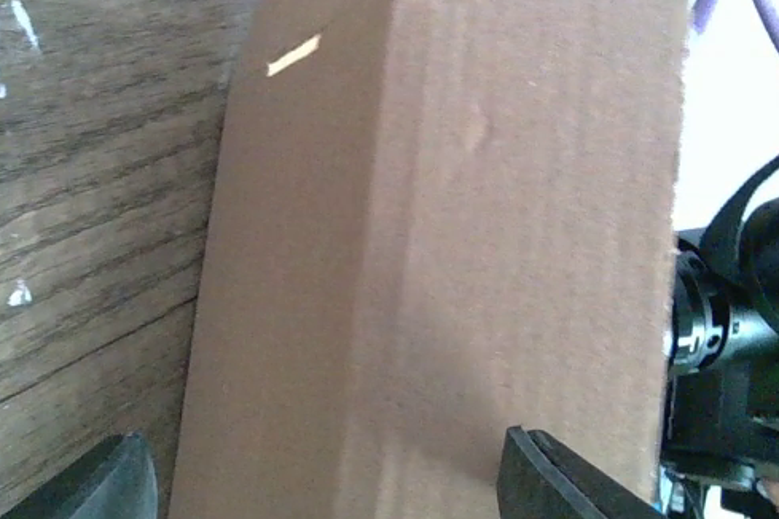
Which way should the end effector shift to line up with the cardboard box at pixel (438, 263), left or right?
right
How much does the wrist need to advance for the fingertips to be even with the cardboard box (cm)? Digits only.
2.7
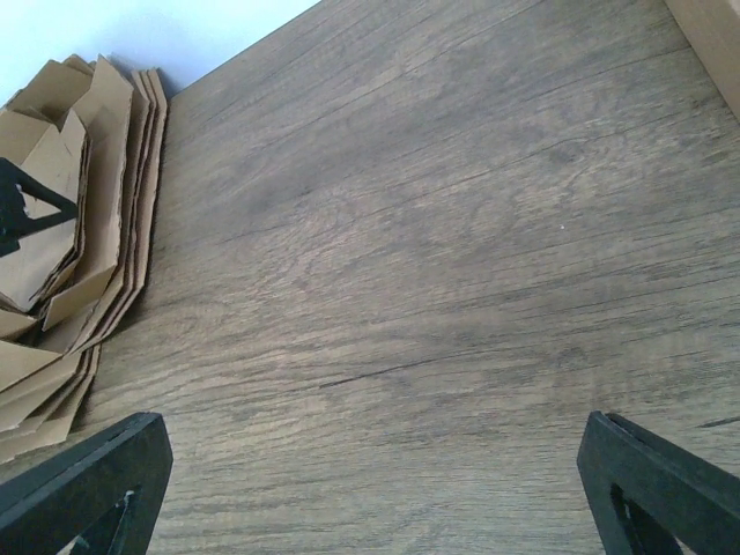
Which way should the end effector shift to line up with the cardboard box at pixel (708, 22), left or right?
right
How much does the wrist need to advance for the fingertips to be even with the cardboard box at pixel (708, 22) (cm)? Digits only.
17.8
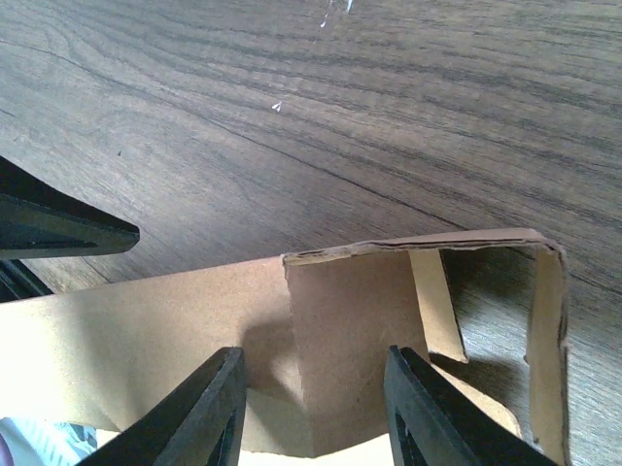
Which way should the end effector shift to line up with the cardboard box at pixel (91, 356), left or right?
left
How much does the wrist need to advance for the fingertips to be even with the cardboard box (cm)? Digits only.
2.7
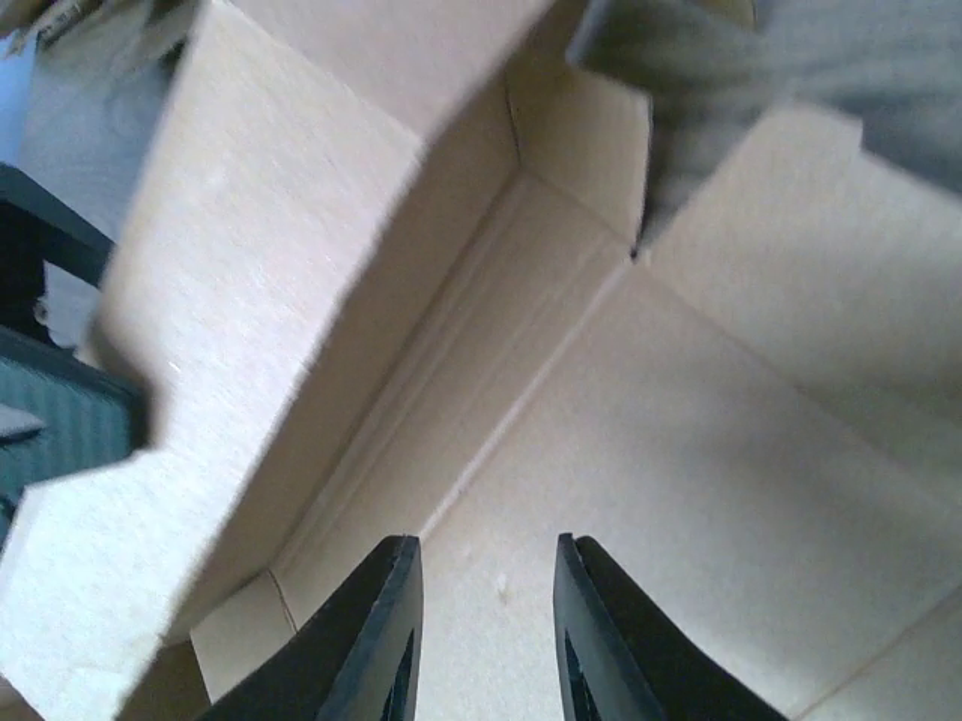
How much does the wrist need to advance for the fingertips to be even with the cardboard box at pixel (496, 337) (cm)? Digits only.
8.6
